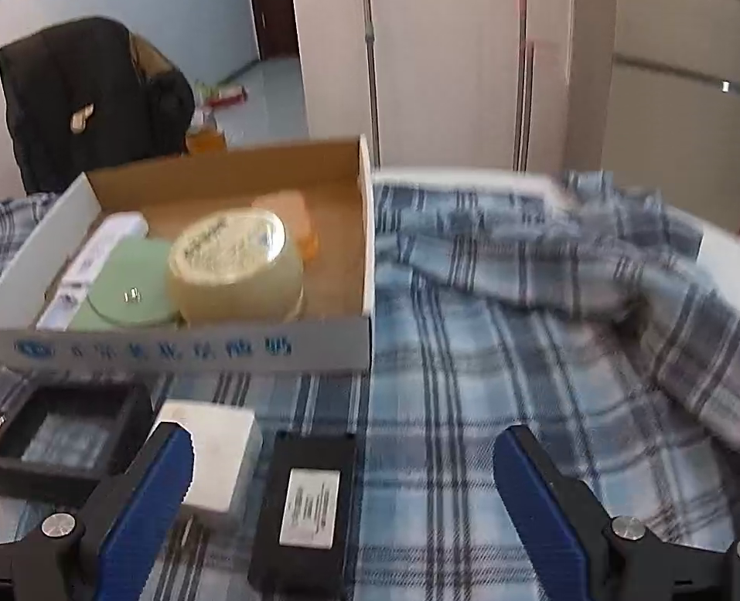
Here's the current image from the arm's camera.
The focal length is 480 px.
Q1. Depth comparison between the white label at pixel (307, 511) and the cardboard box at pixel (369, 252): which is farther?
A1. The cardboard box

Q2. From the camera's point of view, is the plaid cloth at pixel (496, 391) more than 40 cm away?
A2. No

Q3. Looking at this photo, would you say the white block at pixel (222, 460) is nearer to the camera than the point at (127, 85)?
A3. Yes

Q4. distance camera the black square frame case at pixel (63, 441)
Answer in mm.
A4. 196 mm

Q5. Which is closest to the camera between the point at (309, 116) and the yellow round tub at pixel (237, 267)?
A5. The yellow round tub at pixel (237, 267)

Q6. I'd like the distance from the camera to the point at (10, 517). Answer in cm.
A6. 14.4 cm

